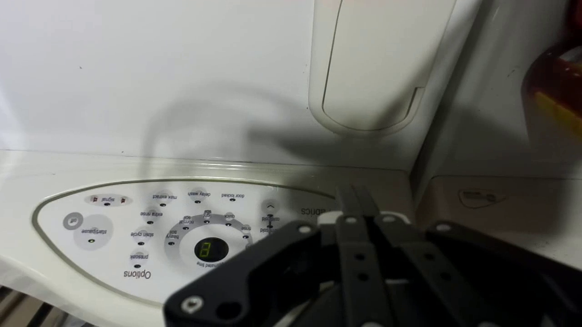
(1) Which is the closer of the two, the surface at (359, 231) or the dark round display at (211, 250)?
Solution: The surface at (359, 231)
(2) Tell me the distance from the viewpoint to the surface at (458, 101). Report lengths in centimetres.
Solution: Roughly 36.1 cm
(3) How much depth separates the surface at (342, 205) from the surface at (317, 75) in centimetres?
Solution: Roughly 18.2 cm
(4) The surface at (7, 245) further away than the surface at (421, 218)?
Solution: No
(5) Estimate the distance between the camera and the surface at (152, 130). Report lengths in centimetres.
Solution: Roughly 36.7 cm
